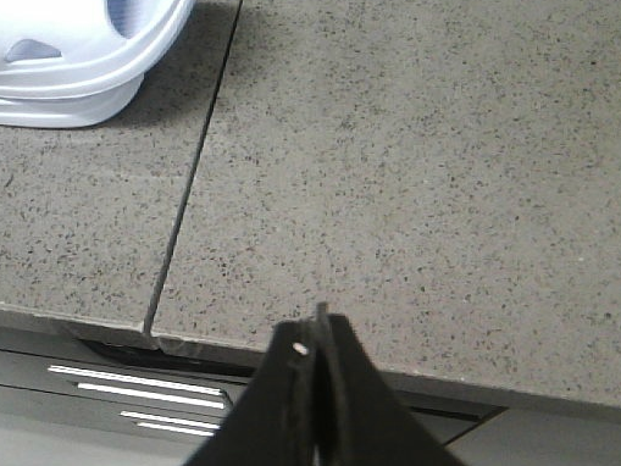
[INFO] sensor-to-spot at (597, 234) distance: 333 millimeters.
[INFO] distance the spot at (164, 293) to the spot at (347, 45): 200 millimeters.
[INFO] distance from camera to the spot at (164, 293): 316 millimeters.
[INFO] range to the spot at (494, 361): 302 millimeters.
